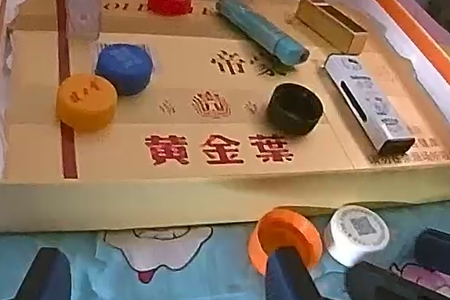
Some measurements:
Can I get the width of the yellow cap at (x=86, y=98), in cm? Probably around 2.9 cm.
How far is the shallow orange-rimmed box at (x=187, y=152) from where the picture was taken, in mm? Roughly 242 mm from the viewpoint.
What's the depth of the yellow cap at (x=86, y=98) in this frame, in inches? 9.3 in.
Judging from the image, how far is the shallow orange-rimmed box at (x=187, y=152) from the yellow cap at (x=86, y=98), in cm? roughly 5.6 cm
